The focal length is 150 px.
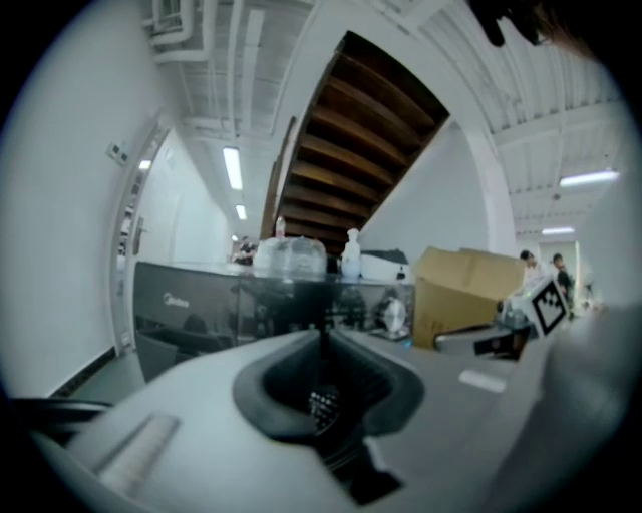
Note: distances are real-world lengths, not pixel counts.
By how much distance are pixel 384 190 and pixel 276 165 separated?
147.7 centimetres

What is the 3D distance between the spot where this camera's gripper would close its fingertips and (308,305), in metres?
0.123

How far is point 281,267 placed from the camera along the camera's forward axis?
1063mm

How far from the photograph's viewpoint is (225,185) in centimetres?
284.7

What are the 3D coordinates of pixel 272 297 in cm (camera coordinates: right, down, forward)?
(-7.3, 6.0, 21.2)

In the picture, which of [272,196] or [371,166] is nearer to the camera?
[371,166]

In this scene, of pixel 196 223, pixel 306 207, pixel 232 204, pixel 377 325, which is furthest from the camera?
pixel 232 204

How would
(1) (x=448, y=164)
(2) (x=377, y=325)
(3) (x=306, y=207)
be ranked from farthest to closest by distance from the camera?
1. (3) (x=306, y=207)
2. (1) (x=448, y=164)
3. (2) (x=377, y=325)

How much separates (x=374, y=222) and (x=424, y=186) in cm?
81.9

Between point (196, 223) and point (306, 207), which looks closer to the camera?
point (306, 207)

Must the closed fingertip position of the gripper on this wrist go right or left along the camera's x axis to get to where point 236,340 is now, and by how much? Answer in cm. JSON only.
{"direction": "left", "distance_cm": 13.5}

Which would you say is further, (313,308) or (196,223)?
(196,223)

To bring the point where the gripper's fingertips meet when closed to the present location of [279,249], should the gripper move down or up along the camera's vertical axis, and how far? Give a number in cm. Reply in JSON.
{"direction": "up", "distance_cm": 10.3}

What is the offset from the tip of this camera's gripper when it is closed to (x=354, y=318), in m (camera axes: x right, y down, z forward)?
(0.049, 0.055, 0.143)

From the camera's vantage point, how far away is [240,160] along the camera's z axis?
6.857ft

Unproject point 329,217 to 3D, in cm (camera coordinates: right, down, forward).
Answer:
(9.7, -52.0, 197.5)

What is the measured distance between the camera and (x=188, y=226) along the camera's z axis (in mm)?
1826

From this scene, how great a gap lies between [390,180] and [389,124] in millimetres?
634

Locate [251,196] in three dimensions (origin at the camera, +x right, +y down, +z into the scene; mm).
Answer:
(-1721, -1459, 3328)

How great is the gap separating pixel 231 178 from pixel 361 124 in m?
2.183

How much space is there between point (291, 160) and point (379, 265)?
1.213m

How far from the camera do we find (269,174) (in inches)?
98.38

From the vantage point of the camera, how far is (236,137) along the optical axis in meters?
1.569

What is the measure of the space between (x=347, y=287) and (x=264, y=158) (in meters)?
2.617

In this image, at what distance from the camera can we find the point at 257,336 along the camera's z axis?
19.8 centimetres

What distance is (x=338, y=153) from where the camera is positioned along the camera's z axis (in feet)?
4.199

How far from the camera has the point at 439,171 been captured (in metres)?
1.204
